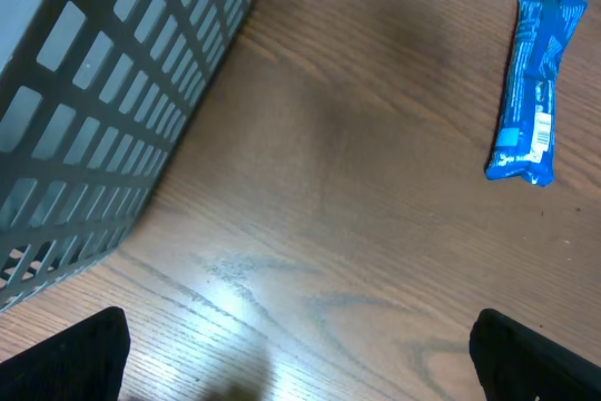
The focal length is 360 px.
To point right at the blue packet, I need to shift 24.9 centimetres to the right and 8.0 centimetres up.
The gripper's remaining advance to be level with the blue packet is 33.0 centimetres.
